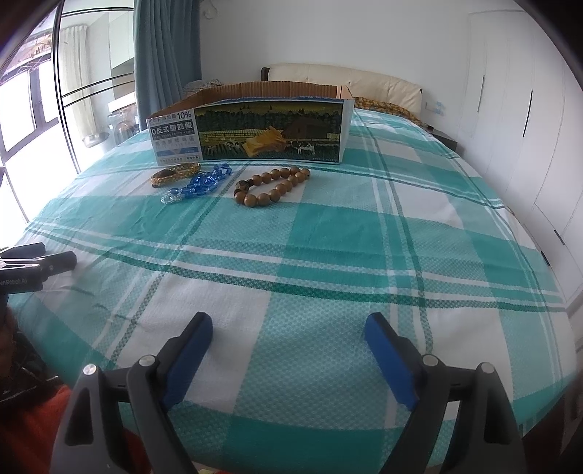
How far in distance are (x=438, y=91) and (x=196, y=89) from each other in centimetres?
267.3

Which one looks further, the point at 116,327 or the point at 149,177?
the point at 149,177

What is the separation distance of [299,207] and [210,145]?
0.162 m

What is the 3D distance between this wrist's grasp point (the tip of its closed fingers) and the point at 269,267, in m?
0.034

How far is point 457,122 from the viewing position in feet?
5.772

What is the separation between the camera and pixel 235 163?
0.265 metres

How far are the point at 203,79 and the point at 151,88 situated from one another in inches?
42.97

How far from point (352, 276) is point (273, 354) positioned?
70mm

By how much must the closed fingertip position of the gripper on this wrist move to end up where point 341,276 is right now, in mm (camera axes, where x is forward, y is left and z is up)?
(9, -33, 21)

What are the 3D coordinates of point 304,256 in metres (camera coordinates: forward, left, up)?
(0.151, -0.011, -0.003)

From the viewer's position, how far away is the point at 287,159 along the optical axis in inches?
10.41

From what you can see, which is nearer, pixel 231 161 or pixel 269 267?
pixel 269 267

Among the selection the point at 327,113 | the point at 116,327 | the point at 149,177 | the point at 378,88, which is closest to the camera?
the point at 116,327

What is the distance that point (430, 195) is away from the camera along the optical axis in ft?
0.713

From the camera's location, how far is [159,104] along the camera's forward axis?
1.297 meters

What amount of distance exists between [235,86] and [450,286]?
464 millimetres

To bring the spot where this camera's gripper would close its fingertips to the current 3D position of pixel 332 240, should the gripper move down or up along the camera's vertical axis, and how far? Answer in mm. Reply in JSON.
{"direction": "up", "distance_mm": 45}

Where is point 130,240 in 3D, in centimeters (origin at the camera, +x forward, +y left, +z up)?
(16.4, 14.0, 1.0)

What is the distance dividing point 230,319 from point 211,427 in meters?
0.061

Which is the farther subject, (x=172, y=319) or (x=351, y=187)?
(x=351, y=187)

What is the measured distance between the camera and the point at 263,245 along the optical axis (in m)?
0.158

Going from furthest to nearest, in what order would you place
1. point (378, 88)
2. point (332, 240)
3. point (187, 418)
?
point (378, 88) → point (332, 240) → point (187, 418)

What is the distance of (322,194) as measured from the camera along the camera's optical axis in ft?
0.683

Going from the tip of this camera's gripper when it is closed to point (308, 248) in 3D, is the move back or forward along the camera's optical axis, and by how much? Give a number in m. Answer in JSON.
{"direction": "forward", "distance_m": 0.027}

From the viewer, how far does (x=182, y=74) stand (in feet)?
5.440

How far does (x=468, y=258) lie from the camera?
0.147m

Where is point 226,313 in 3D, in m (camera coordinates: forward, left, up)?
(0.120, 0.034, -0.035)
